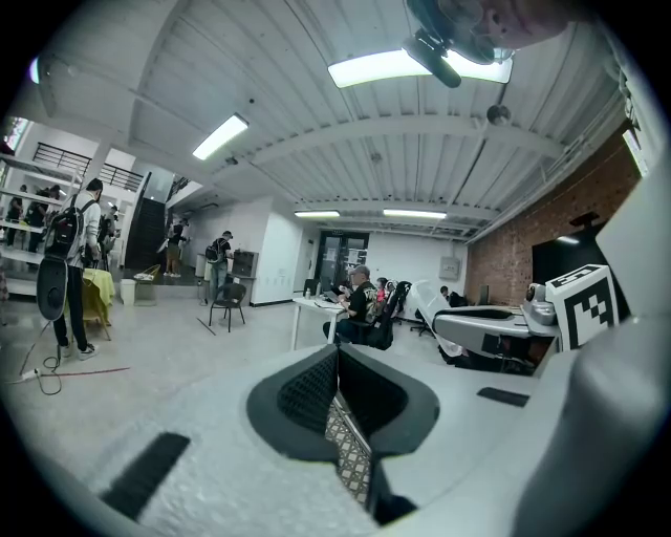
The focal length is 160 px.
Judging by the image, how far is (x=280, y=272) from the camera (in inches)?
164.52

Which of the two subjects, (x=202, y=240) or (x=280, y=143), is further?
(x=202, y=240)

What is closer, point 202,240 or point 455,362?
point 455,362

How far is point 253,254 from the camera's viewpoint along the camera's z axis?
11.500 ft

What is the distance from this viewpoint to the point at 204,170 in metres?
2.54

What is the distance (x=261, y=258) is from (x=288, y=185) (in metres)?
1.80

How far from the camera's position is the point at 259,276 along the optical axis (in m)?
3.55

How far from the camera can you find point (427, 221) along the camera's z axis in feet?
11.58

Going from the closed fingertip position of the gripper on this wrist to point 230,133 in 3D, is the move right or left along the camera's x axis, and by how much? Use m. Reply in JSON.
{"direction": "left", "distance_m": 1.146}

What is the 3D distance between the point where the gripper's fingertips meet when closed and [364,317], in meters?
1.73

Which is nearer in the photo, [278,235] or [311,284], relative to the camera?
[311,284]

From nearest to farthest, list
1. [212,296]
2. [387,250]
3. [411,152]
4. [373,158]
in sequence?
[411,152]
[373,158]
[212,296]
[387,250]

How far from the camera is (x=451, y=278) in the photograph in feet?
12.76

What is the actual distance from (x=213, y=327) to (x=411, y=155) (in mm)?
3839

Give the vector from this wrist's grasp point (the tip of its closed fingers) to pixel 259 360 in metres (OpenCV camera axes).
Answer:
(-0.883, 1.031, 1.463)

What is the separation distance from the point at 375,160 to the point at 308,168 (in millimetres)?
1170

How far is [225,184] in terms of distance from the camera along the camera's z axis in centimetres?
312.3

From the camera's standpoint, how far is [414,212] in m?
2.71

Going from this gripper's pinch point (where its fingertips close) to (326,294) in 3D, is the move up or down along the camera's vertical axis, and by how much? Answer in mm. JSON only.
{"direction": "down", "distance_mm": 309}

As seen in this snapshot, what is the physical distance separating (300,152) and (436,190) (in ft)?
7.92

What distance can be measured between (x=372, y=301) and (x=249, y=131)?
280.4cm

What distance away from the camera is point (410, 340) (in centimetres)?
288.1

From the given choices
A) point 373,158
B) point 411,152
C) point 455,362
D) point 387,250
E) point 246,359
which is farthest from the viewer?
point 387,250

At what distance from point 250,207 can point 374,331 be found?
4.25 m

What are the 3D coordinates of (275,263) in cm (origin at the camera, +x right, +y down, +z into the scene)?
(-156.1, -8.0, 396.8)

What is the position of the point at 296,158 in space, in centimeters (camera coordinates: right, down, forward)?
(-63.8, -177.7, 226.2)

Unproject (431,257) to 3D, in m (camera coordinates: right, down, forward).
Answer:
(2.738, -0.267, 4.084)
